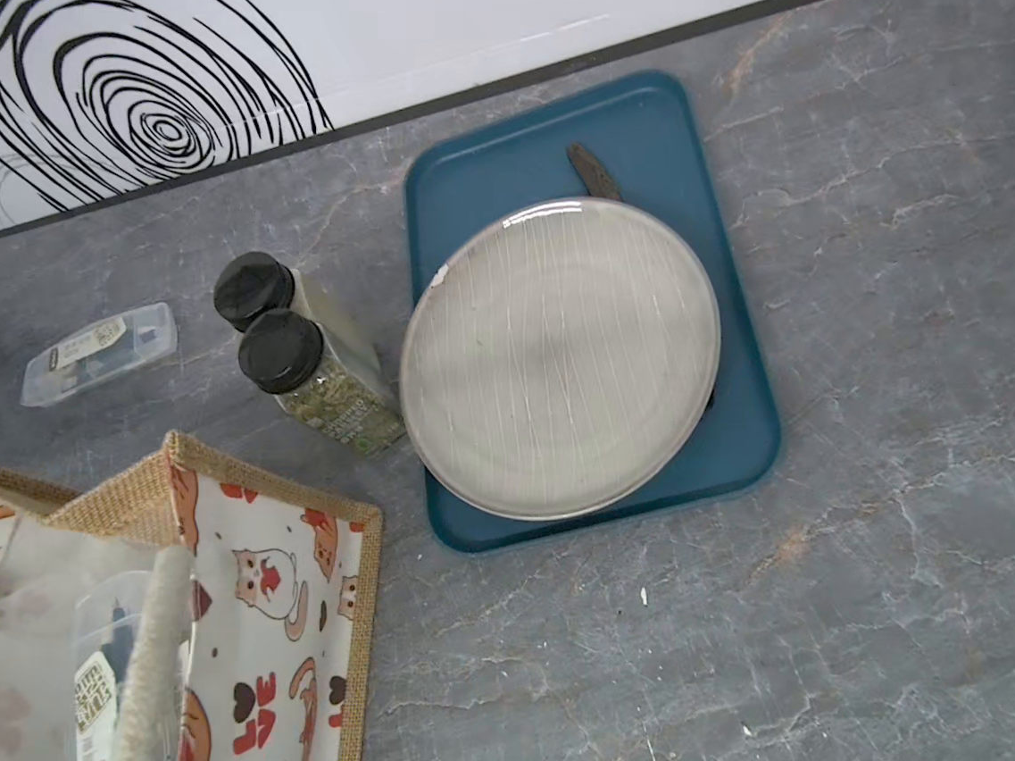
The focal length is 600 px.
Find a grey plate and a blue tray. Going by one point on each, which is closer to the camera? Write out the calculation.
Grey plate: pixel (561, 339), depth: about 38.7 cm
Blue tray: pixel (502, 168), depth: about 45.1 cm
Comparison: 38.7 < 45.1
Answer: grey plate
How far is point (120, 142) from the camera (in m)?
0.548
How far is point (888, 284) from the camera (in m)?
0.361
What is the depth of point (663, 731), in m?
0.317
